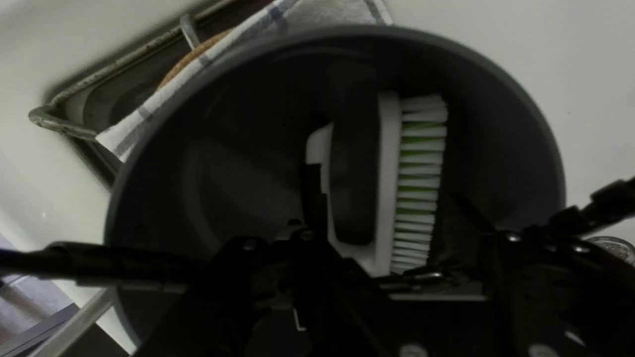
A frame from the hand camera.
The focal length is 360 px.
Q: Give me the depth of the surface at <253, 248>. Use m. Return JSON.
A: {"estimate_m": 0.117}
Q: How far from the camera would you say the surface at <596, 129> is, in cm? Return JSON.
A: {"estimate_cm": 28.6}
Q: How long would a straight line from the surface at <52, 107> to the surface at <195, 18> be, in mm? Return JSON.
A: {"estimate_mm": 105}
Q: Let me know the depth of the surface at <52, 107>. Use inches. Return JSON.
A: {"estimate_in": 8.9}
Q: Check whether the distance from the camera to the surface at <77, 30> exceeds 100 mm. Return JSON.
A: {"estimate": true}
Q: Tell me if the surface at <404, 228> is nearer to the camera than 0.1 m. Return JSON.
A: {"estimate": false}
